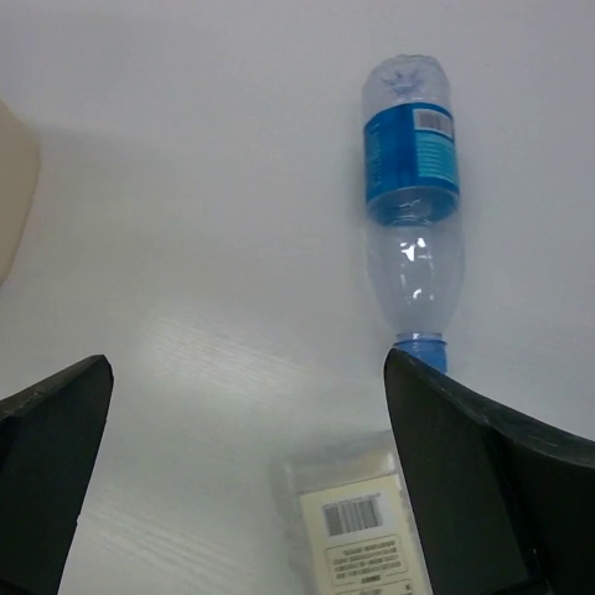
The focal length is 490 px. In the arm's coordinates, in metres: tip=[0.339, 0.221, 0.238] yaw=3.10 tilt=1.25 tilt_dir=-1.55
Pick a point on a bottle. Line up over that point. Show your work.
Bottle: pixel (408, 123)
Where the gripper would land: (309, 435)
Gap right in the picture ≈ 0.080 m
Gap up in the picture ≈ 0.189 m
Picture right, in the arm's axes = (cos(yaw), sin(yaw)) = (cos(3.10), sin(3.10)) = (-0.999, 0.042)
Picture up, in the arm's axes = (-sin(yaw), cos(yaw)) = (-0.042, -0.999)
Move = gap right × picture right + gap up × picture up = 0.080 × (-0.999, 0.042) + 0.189 × (-0.042, -0.999) = (-0.088, -0.185) m
Target = tip + move = (0.339, 0.221) + (-0.088, -0.185) = (0.251, 0.036) m
Length of the move = √((-0.088)² + (-0.185)²) = 0.205 m
Lined up to begin with (within 0.02 m)? 0.205 ≥ 0.02, so no
